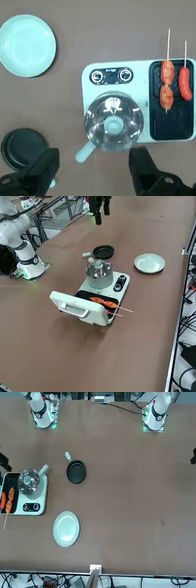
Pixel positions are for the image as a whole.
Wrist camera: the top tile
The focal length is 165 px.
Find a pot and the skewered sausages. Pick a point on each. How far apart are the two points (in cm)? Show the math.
Pot: pixel (113, 122), depth ≈ 40.4 cm
Skewered sausages: pixel (166, 96), depth ≈ 48.7 cm
Gap in the image plane ≈ 17.4 cm
Depth gap = 48.7 - 40.4 = 8.3 cm
Total distance = √(gap in the image plane² + depth gap²) = √(17.4² + 8.3²) = 19.3 cm
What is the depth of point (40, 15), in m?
0.545
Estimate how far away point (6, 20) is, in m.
0.550
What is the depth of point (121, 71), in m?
0.499
